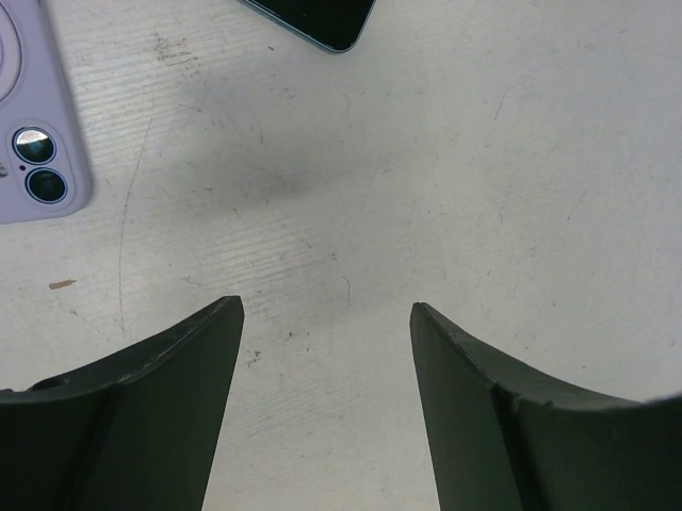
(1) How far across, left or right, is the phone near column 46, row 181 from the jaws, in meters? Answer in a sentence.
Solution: Centering the tool tip on the phone near column 46, row 181 calls for a sideways translation of 0.130 meters left.
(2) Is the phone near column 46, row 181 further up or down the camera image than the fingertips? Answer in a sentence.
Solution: The phone near column 46, row 181 is further up in the camera image.
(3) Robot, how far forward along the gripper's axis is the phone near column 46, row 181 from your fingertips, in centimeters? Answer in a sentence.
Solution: The approach-axis offset between the TCP and the phone near column 46, row 181 is 6.5 centimeters.
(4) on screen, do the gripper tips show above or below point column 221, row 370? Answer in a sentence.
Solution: In the image, the gripper tips are above point column 221, row 370.
